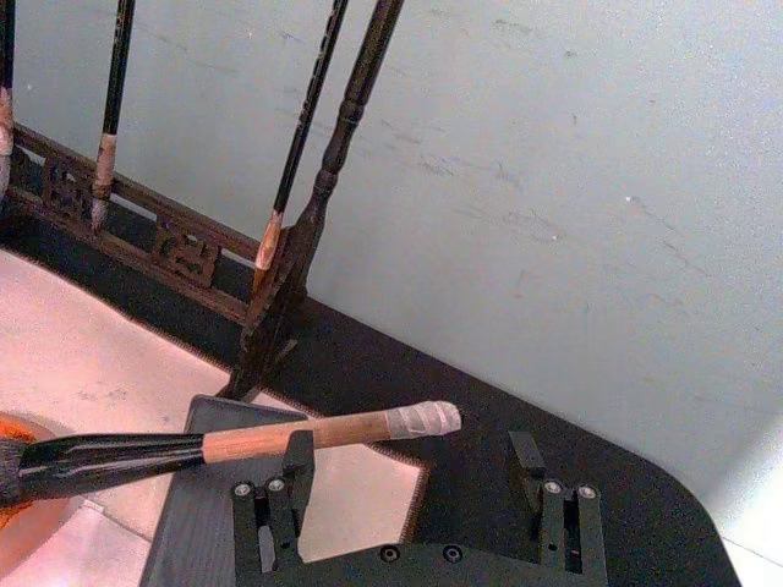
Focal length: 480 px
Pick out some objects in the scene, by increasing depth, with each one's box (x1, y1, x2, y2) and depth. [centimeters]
1. dark gray tray: [139, 395, 305, 587]; 19.3 cm
2. large calligraphy brush: [0, 401, 461, 508]; 19.9 cm
3. beige felt mat: [0, 249, 427, 560]; 30.7 cm
4. wooden brush stand: [0, 0, 403, 399]; 32.1 cm

